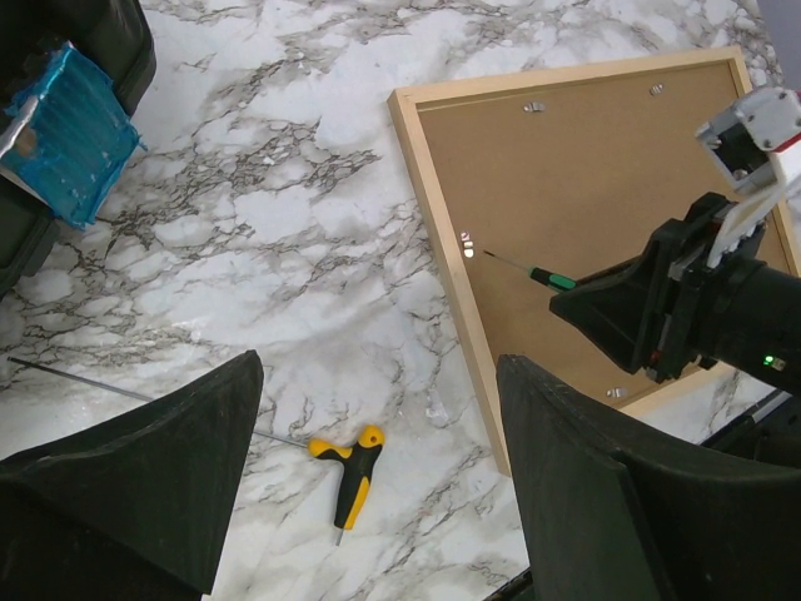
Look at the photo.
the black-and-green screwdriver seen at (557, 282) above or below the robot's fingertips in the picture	above
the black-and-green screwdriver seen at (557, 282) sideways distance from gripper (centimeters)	12.0 right
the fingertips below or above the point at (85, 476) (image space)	above
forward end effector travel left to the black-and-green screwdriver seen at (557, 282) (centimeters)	16.5
